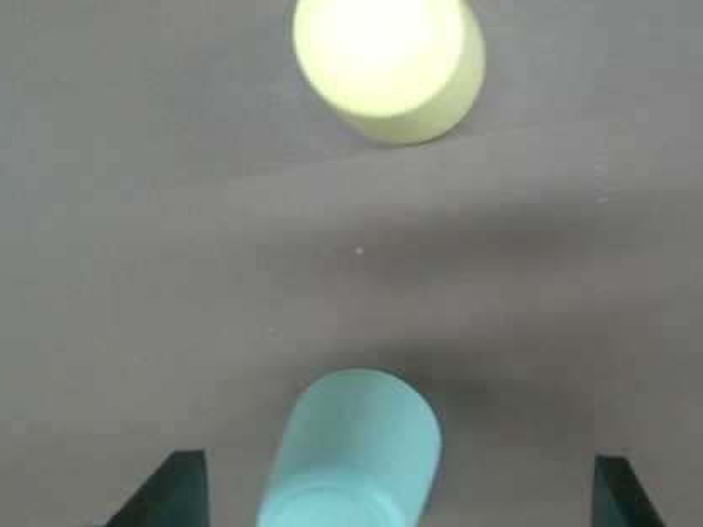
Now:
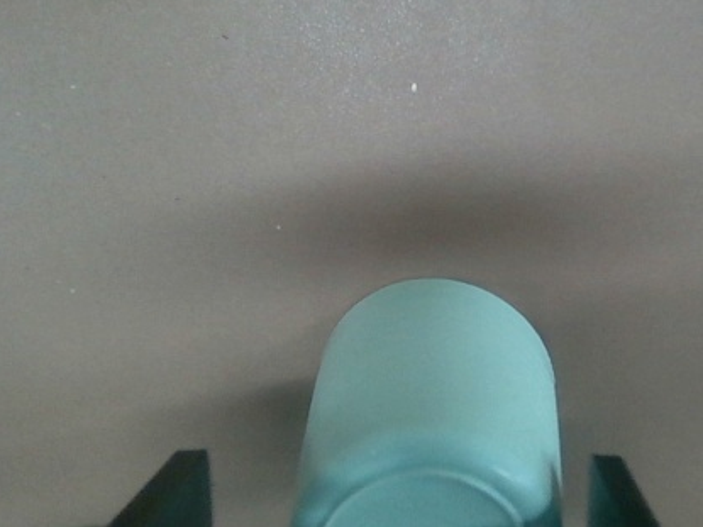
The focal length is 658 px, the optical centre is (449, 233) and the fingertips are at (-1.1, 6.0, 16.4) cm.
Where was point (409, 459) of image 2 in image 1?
[323, 485]
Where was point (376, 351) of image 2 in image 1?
[321, 419]
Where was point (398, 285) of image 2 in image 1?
[346, 371]
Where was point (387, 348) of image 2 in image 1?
[327, 417]
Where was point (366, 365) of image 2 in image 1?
[312, 427]
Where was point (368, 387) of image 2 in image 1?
[310, 441]
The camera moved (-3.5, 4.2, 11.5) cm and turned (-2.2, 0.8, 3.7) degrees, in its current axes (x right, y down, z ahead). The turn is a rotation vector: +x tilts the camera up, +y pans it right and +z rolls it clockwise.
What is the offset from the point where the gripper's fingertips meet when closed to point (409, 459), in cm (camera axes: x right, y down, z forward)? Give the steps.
In image 1: (323, 485)
Lens distortion: small
Corrected for the turn = (323, 485) rotated by (2.2, -0.8, -3.7) degrees = (331, 465)
Shift in x = 331 - 409 = -78 px
Pixels from centre = 331 - 449 = -118 px
Depth = (focal length × move right - pixels from centre × move ahead) / shift = (658 × (-3.5) - (-118) × 11.5) / (-78) = (-2303 - (-1357)) / (-78) = -946 / (-78) = 12.1 cm
Right of the camera = (x - centre x) × depth / focal length = (409 - 449) × 12.1 / 658 = -0.7 cm
Down from the camera = (y - centre y) × depth / focal length = (459 - 233) × 12.1 / 658 = 4.2 cm
Offset = (right, down, depth) - fingertips = (-0.7, 4.2, 12.1) - (-1.1, 6.0, 16.4) = (0.4, -1.8, -4.3) cm
Between the fingers? no
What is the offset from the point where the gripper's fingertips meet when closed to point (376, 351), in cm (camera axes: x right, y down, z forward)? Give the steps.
In image 1: (321, 419)
Lens distortion: small
Corrected for the turn = (321, 419) rotated by (2.2, -0.8, -3.7) degrees = (324, 401)
Shift in x = 324 - 376 = -52 px
Pixels from centre = 324 - 449 = -125 px
Depth = (focal length × move right - pixels from centre × move ahead) / shift = (658 × (-3.5) - (-125) × 11.5) / (-52) = (-2303 - (-1437.5)) / (-52) = -865.5 / (-52) = 16.6 cm
Right of the camera = (x - centre x) × depth / focal length = (376 - 449) × 16.6 / 658 = -1.8 cm
Down from the camera = (y - centre y) × depth / focal length = (351 - 233) × 16.6 / 658 = 3.0 cm
Offset = (right, down, depth) - fingertips = (-1.8, 3.0, 16.6) - (-1.1, 6.0, 16.4) = (-0.7, -3.0, 0.2) cm
Between the fingers? no
